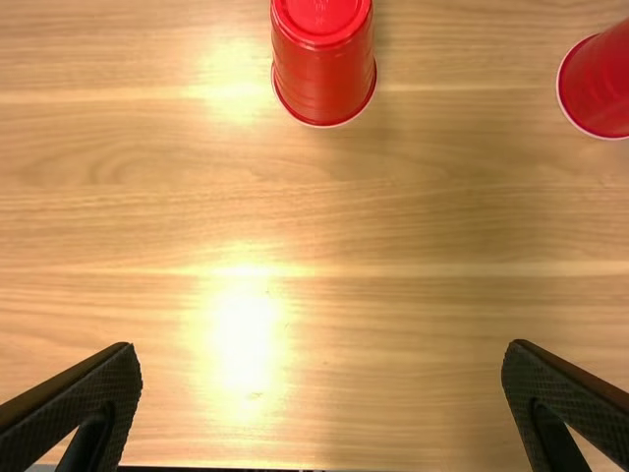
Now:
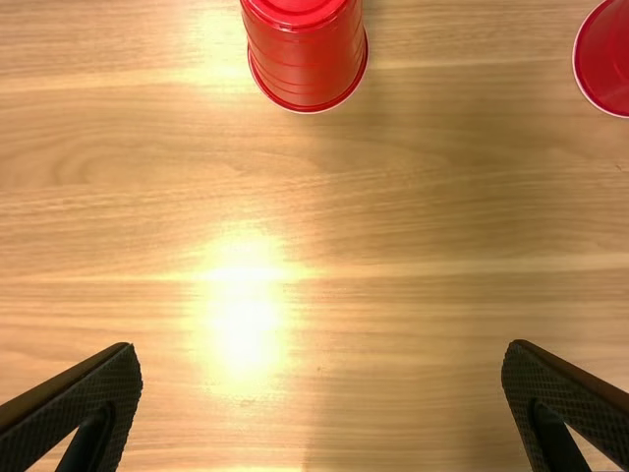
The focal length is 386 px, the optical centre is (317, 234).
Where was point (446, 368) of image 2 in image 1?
[445, 366]
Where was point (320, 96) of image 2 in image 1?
[335, 112]
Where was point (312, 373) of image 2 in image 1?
[317, 367]
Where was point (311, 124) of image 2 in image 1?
[325, 137]
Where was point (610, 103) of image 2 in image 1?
[592, 126]
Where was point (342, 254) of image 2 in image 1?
[349, 254]
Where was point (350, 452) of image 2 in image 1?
[352, 449]
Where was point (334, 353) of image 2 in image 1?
[340, 349]
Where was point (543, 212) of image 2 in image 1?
[533, 222]
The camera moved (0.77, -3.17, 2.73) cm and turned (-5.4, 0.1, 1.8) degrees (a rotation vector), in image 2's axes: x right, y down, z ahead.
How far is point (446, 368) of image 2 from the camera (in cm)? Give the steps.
Match in image 1: (445, 366)
Lens distortion: small
With the camera's turn undone = (445, 366) rotated by (5.4, -0.1, -1.8) degrees = (444, 323)
Parallax in y = 323 - 368 = -45 px
Pixels from centre = 323 - 234 = 89 px
Depth = (focal length * move down - pixels from centre * move ahead) / parallax = (386 * (-3.17) - 89 * 2.73) / (-45) = (-1223.62 - 242.97) / (-45) = -1466.59 / (-45) = 32.6 cm
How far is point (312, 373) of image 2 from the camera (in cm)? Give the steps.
Match in image 1: (317, 367)
Lens distortion: small
With the camera's turn undone = (317, 367) rotated by (5.4, -0.1, -1.8) degrees = (320, 327)
Parallax in y = 327 - 373 = -46 px
Pixels from centre = 327 - 234 = 93 px
Depth = (focal length * move down - pixels from centre * move ahead) / parallax = (386 * (-3.17) - 93 * 2.73) / (-46) = (-1223.62 - 253.89) / (-46) = -1477.51 / (-46) = 32.1 cm
